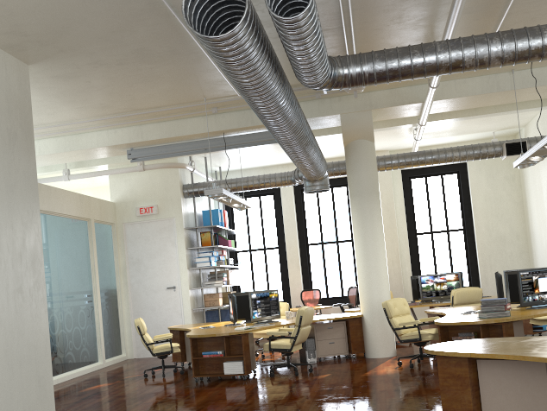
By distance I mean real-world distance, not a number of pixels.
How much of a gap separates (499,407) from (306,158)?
660 centimetres

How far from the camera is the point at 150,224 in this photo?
16.8 m

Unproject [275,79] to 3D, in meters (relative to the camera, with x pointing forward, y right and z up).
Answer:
(7.76, 0.01, 1.25)

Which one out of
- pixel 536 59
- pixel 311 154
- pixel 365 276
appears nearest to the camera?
pixel 536 59

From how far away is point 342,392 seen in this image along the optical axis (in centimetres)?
953

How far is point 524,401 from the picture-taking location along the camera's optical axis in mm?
6297

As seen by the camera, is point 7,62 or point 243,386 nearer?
point 7,62

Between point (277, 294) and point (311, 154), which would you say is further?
point (277, 294)

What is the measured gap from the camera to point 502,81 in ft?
42.3

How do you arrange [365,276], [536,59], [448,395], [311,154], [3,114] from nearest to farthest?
[448,395], [536,59], [3,114], [311,154], [365,276]

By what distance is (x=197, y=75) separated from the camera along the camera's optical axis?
10.9 metres

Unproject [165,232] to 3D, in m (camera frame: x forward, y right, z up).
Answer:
(16.77, -2.40, -0.60)

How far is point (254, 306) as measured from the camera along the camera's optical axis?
12.9 meters

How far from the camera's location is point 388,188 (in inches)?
773

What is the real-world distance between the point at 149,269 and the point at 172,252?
642 millimetres

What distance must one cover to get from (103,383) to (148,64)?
17.7 feet

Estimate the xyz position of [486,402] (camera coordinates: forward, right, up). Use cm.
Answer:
(651, 175, -164)

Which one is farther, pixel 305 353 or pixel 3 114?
pixel 305 353

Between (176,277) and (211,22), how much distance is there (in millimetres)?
10504

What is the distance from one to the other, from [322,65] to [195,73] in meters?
3.79

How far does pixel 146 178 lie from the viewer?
55.4 ft

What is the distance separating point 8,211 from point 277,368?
16.4 feet

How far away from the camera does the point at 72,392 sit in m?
11.5
